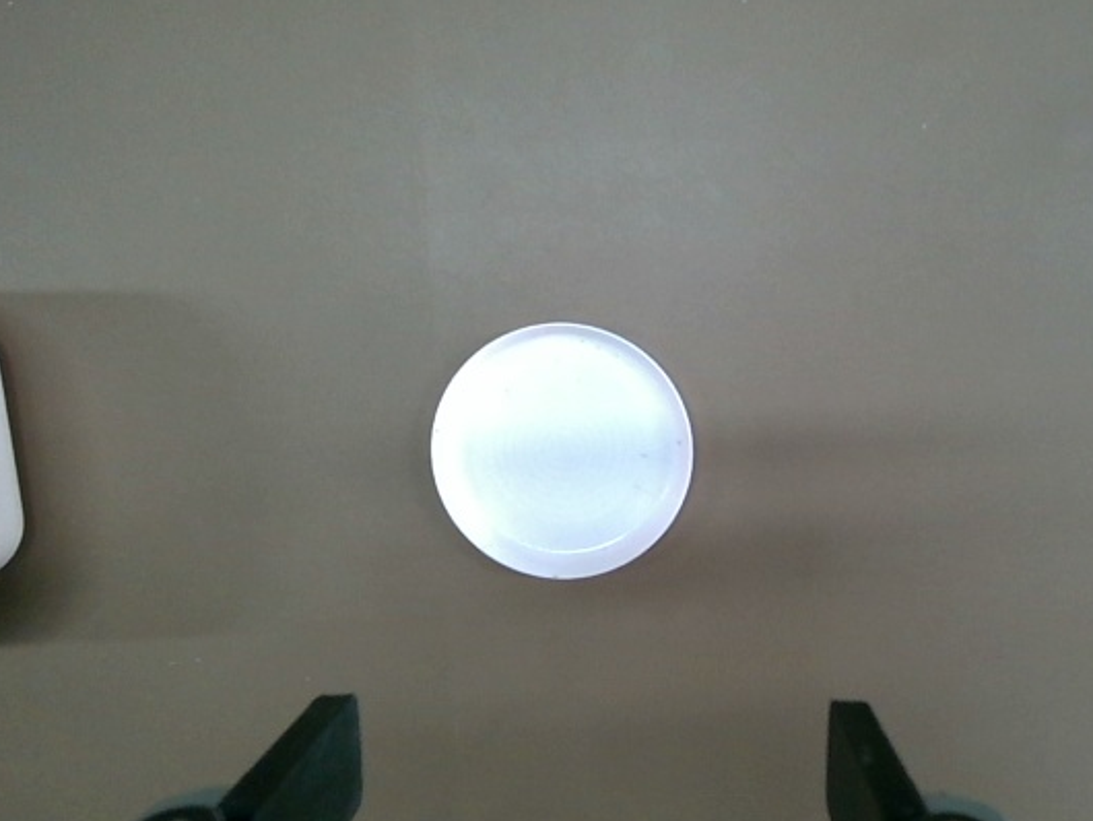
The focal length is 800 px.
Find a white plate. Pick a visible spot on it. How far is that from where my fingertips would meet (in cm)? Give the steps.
Where the fingertips would meet: at (602, 719), depth ≈ 16.4 cm
White plate: at (559, 440), depth ≈ 58.0 cm
Forward = object depth − fingertip depth = 58.0 − 16.4 = 41.6 cm
Right of the fingertips ≈ -5.8 cm
Down from the fingertips ≈ -5.1 cm
Total distance = √(forward² + right² + down²) = √(41.6² + (-5.8)² + (-5.1)²) = 42.3 cm
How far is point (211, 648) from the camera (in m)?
0.603
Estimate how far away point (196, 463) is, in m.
0.579
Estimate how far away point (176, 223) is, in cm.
55.1
